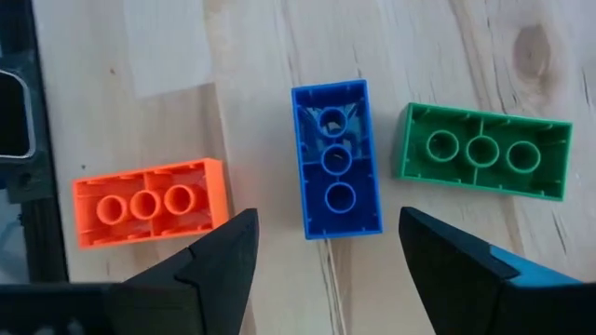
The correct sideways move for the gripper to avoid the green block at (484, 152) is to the left.
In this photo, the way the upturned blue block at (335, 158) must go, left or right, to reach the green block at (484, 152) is right.
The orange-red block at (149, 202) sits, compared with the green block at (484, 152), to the left in the photo.
